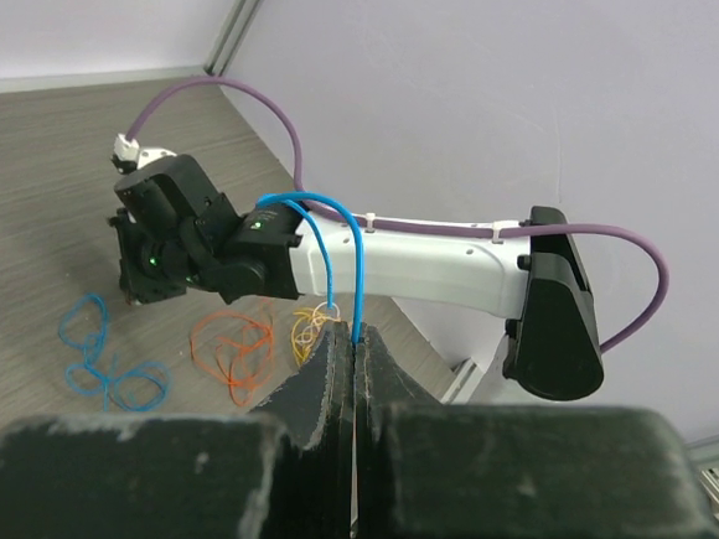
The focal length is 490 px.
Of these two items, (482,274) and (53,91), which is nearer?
(482,274)

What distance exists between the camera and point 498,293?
0.344 meters

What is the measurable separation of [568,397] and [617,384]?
0.462 metres

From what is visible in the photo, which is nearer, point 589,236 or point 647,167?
point 647,167

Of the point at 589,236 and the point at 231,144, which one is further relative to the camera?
the point at 231,144

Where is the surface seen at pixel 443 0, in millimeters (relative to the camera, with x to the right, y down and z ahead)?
(117, -377, 681)

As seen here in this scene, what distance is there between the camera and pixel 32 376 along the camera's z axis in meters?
0.473

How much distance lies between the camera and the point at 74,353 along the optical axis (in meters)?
0.506

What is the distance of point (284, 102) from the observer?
0.890 metres

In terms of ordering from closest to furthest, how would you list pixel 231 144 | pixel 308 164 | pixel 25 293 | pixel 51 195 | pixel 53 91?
pixel 25 293
pixel 51 195
pixel 53 91
pixel 231 144
pixel 308 164

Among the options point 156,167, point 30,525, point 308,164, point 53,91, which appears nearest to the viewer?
point 30,525

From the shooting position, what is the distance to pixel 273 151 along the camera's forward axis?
893 millimetres

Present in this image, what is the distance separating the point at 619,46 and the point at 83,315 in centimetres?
70.2

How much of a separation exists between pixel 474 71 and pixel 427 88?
0.252 feet

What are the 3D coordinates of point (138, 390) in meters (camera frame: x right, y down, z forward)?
(-0.239, 0.131, 0.523)

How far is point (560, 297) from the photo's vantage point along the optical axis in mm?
315

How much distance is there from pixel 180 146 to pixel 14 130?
215 mm

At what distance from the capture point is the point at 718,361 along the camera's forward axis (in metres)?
0.656

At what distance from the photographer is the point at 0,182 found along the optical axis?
55.9 centimetres

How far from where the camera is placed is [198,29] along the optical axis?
83.4 cm

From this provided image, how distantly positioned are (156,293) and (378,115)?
471mm

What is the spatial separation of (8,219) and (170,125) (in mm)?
298

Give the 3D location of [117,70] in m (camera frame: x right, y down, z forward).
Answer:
(-0.386, -0.318, 0.774)
